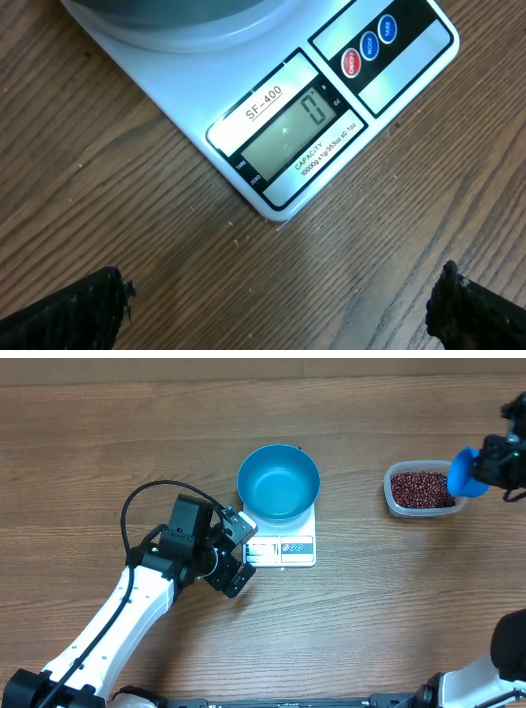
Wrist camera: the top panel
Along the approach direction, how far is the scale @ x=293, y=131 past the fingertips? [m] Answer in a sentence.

In the pointing direction, the distance still to close between the jaws and the scale @ x=293, y=131 is 0.088 m.

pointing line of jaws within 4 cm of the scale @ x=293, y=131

yes

